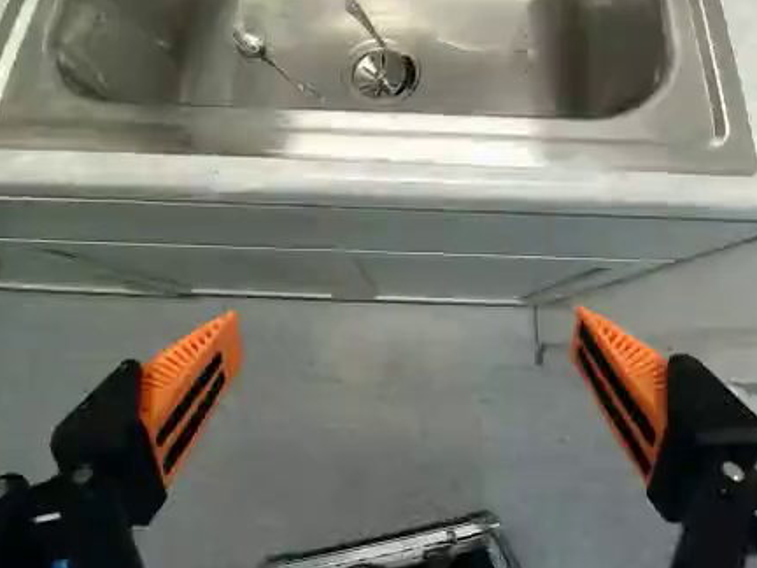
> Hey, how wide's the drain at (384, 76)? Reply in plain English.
I'd say 3.7 inches.
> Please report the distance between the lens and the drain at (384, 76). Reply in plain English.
Depth: 23.0 inches.
